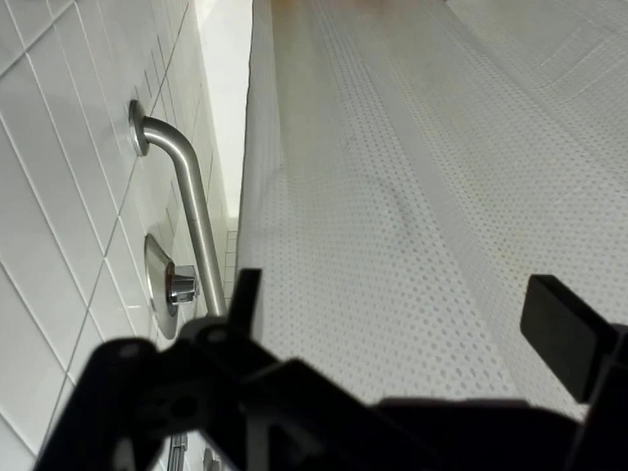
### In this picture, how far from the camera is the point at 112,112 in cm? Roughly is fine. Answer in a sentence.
I'd say 60 centimeters.

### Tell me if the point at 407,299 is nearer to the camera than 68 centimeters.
Yes.

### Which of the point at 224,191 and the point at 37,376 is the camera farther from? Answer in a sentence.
The farther one is the point at 224,191.

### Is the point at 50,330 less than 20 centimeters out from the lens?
No.

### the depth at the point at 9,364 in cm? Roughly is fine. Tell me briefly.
Close to 34 centimeters.

